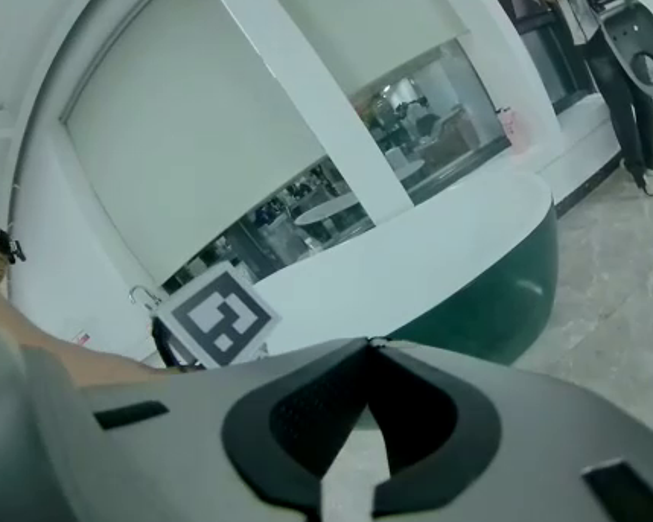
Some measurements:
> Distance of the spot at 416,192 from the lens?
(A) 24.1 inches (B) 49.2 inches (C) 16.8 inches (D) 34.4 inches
(B)
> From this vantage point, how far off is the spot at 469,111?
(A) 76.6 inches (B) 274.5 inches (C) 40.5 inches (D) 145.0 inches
(C)
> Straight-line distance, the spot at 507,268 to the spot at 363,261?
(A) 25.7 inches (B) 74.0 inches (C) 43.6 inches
(A)
